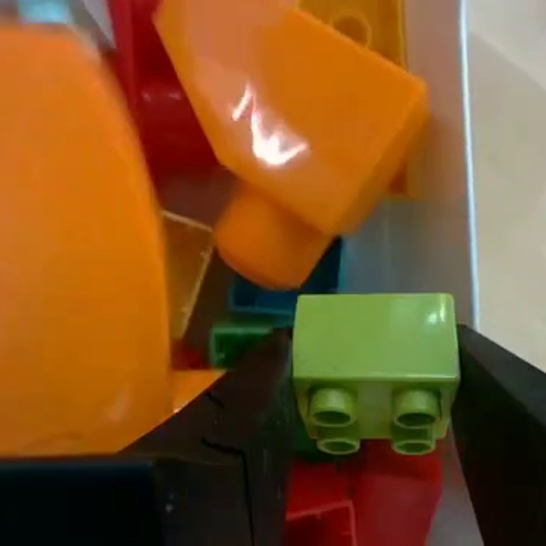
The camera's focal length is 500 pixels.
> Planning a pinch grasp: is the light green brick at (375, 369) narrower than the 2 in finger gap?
yes
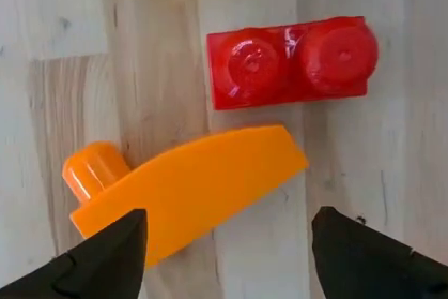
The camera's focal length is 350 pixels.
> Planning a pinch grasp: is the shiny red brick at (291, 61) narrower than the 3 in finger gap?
yes
